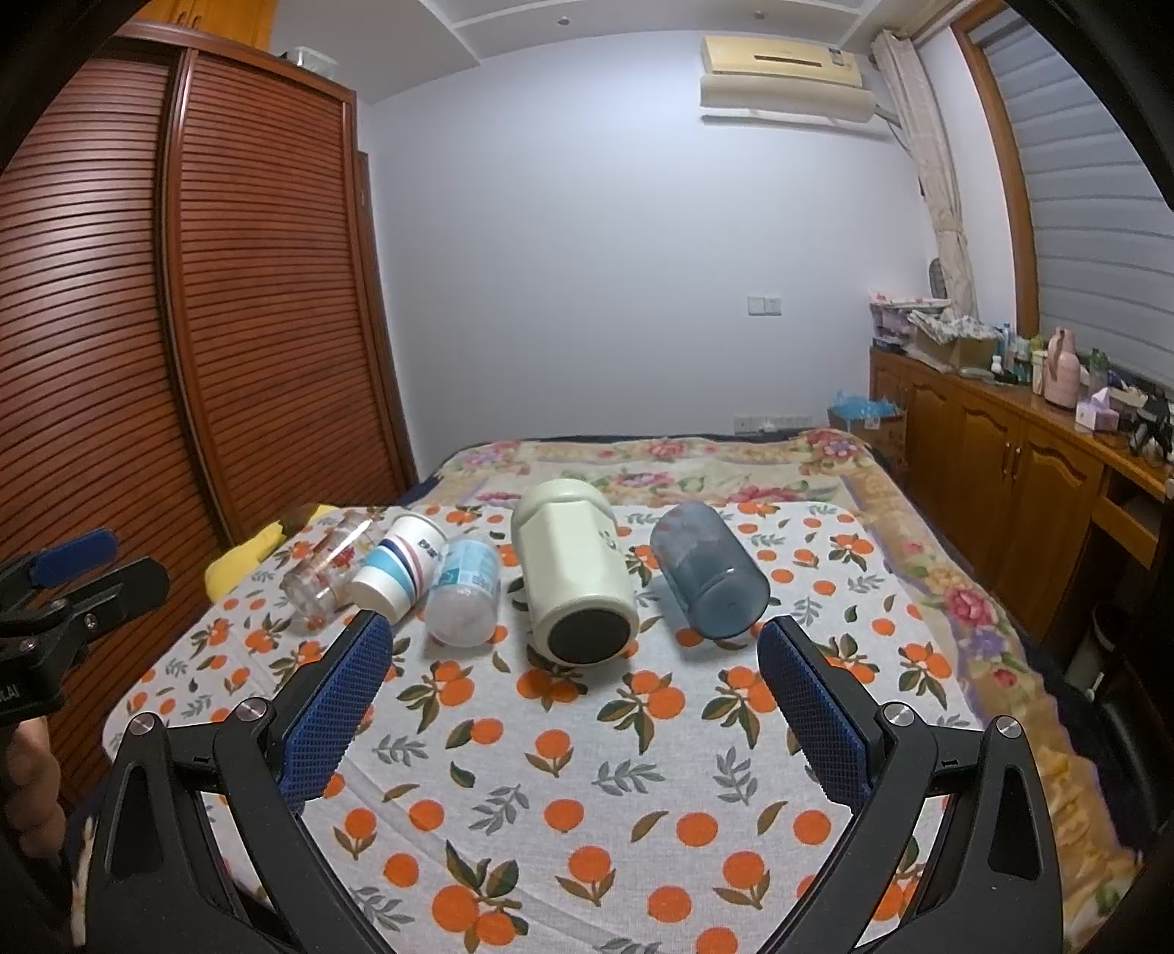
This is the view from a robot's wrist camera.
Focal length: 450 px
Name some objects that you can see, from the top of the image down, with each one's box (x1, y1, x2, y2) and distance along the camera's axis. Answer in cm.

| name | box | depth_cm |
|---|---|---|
| wooden cabinet | [170, 56, 402, 533] | 91.8 |
| wooden cabinet | [905, 369, 953, 526] | 140.6 |
| cardboard box | [828, 408, 907, 483] | 159.3 |
| yellow cloth | [205, 505, 337, 602] | 55.8 |
| clear plastic bottle | [280, 509, 380, 623] | 34.3 |
| white blue striped cup | [348, 512, 445, 623] | 35.3 |
| clear plastic bottle | [425, 537, 500, 647] | 30.8 |

